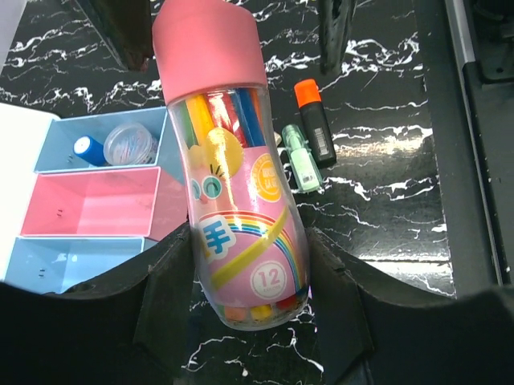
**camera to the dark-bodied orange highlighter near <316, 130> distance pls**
35.5 cm

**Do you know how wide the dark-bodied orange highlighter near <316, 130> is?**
2.8 cm

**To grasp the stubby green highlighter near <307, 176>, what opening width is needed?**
2.4 cm

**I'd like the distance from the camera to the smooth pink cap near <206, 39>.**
11.0 cm

